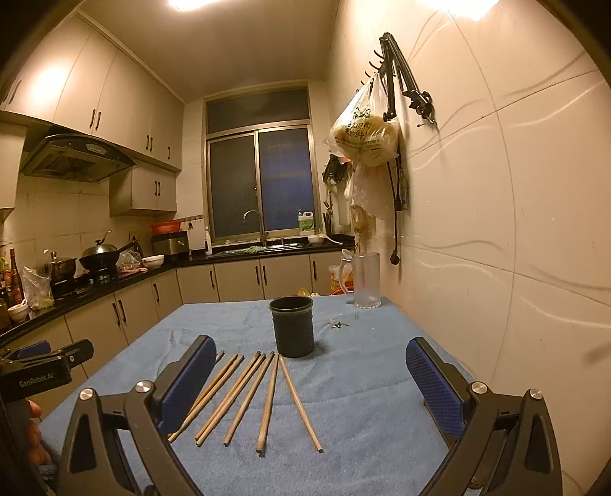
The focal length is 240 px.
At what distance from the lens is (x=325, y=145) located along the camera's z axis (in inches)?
81.55

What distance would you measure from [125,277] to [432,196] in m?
1.573

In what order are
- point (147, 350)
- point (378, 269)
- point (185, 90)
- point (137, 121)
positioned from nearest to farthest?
point (147, 350)
point (378, 269)
point (137, 121)
point (185, 90)

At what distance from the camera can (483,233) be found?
14.90 inches

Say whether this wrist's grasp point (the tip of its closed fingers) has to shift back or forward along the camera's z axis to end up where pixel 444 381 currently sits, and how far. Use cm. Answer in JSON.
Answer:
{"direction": "back", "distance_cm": 5.8}

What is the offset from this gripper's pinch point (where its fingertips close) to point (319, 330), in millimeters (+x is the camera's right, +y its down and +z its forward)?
(23, 104, 397)

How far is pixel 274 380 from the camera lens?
0.347 meters

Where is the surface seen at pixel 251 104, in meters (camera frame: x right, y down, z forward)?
(-0.624, -1.785, 2.026)

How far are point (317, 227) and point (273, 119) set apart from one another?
1.255 metres

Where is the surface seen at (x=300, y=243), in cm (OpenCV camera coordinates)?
(-8.0, -23.7, 213.6)

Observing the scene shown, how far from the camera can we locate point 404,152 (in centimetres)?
67.3

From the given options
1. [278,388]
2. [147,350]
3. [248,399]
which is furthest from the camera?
[147,350]

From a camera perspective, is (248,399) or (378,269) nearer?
(248,399)

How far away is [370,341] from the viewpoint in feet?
1.480

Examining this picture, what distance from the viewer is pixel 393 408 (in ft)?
0.843

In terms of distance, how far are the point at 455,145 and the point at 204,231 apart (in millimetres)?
2231

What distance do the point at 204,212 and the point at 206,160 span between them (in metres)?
0.580

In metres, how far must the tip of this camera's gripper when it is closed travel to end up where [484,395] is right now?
0.095

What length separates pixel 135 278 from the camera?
116.4 centimetres

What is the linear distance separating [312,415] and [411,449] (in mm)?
136

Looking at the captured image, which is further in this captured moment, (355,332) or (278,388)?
(355,332)

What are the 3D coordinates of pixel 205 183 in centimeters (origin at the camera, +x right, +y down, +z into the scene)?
(-106.5, -88.9, 213.4)

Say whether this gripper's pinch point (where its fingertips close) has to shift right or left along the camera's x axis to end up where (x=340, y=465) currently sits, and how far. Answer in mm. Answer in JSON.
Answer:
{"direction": "right", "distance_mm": 31}

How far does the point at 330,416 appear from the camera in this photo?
26.0 centimetres

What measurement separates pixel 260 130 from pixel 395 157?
1.929m

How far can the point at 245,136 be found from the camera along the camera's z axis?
6.872ft

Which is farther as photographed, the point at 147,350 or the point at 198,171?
the point at 198,171
